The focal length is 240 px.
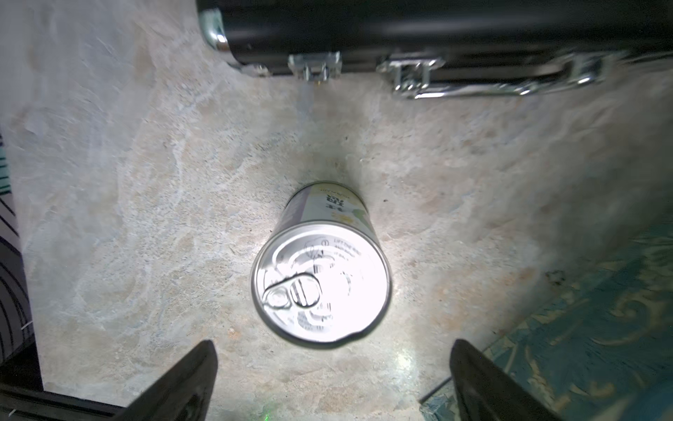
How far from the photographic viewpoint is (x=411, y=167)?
7.26 inches

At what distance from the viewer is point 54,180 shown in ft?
0.618

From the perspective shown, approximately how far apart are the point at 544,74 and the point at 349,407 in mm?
332

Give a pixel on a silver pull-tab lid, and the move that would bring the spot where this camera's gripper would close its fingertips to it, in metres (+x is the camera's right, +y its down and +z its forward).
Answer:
(322, 270), offset (-0.005, -0.024, 0.026)

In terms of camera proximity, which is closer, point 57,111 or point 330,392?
point 57,111

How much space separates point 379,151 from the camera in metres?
0.181

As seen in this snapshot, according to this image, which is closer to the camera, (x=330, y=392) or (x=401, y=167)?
(x=401, y=167)

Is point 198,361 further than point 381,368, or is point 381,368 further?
point 381,368

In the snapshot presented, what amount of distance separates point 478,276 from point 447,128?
0.129m

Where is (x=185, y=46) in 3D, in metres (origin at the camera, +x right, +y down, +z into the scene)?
(-0.099, -0.106, 0.159)

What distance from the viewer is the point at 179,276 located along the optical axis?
21.6 cm

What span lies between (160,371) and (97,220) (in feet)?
0.534

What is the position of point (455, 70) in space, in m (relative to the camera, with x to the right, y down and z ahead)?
(0.075, -0.082, 0.143)

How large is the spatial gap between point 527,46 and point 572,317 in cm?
21.5

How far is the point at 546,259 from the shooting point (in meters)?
0.209

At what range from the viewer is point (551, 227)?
0.654 feet

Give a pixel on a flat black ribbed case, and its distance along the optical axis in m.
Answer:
[437, 32], 0.106 m

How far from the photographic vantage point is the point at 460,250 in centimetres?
20.7

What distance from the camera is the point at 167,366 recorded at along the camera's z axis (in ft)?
0.823
